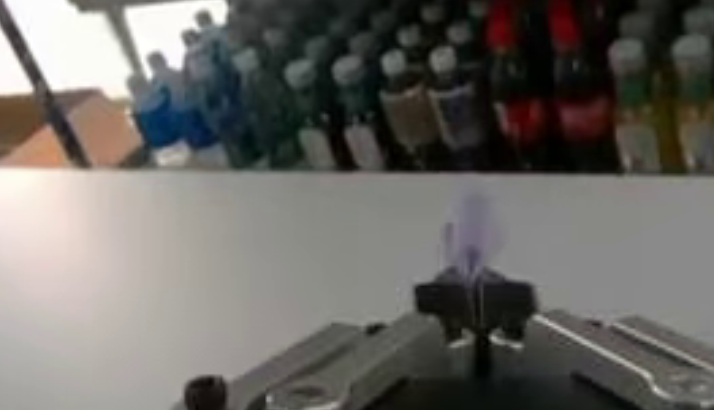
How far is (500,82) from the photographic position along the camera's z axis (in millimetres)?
994

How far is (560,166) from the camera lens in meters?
1.04

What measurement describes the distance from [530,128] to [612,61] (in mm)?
127

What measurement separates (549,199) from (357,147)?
78.0 centimetres

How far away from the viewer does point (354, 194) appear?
1.483 feet

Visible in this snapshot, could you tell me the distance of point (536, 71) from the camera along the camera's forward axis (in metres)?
0.99

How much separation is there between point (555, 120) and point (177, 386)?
27.98 inches

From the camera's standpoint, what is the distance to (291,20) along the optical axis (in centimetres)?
125.7

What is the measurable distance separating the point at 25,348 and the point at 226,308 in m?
0.10

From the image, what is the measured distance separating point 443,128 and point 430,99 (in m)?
0.04

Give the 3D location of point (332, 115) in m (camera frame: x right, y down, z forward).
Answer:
(-0.029, -0.118, 1.178)

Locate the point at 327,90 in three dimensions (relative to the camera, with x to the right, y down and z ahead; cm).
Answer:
(-3.6, -15.0, 117.8)

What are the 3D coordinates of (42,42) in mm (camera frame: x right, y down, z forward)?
(-808, -426, 2388)

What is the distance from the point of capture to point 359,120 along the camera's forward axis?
44.63 inches

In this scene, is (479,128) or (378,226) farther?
(479,128)

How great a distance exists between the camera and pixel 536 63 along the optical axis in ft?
3.26

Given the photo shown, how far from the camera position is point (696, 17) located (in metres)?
0.93

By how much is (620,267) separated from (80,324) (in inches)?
9.94

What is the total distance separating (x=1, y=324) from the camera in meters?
0.47
